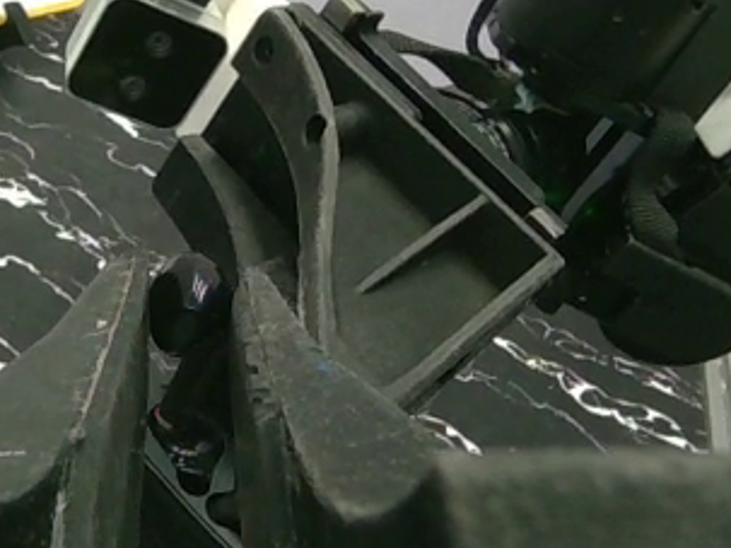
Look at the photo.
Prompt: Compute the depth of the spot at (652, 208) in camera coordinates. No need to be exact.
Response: ~32 centimetres

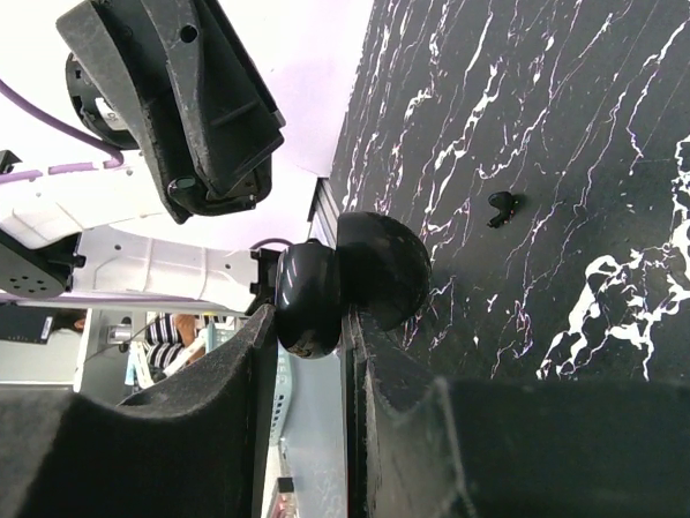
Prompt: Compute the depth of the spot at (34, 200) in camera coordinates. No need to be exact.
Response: ~37 centimetres

